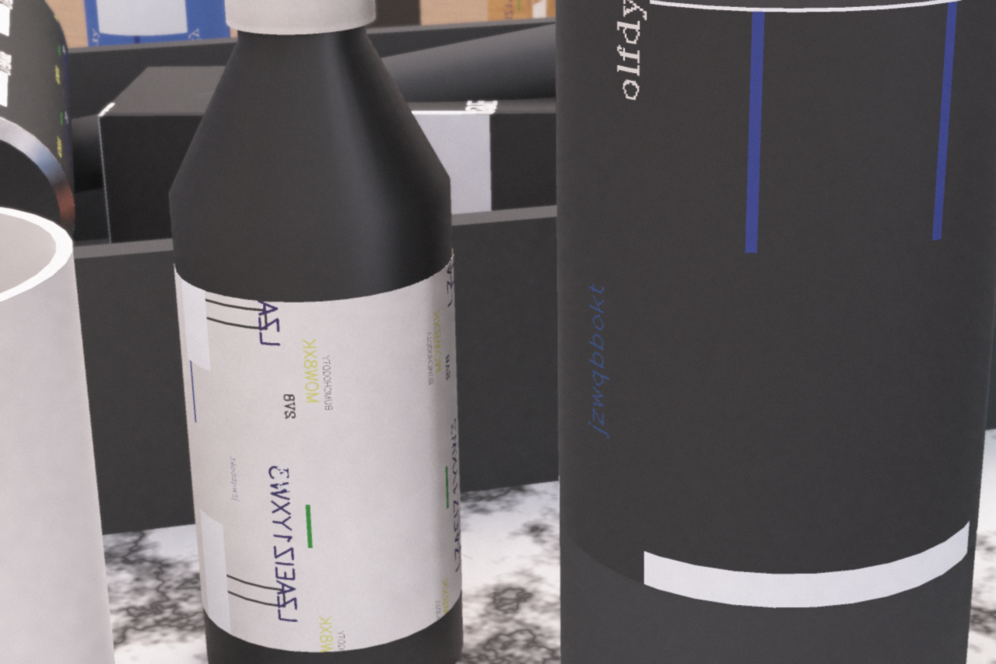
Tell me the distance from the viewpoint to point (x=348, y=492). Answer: 381 mm
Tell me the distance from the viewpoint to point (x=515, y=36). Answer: 608 mm
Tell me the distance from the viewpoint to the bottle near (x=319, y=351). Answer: 370 mm
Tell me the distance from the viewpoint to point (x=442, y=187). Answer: 381 mm
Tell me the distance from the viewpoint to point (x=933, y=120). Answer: 329 mm
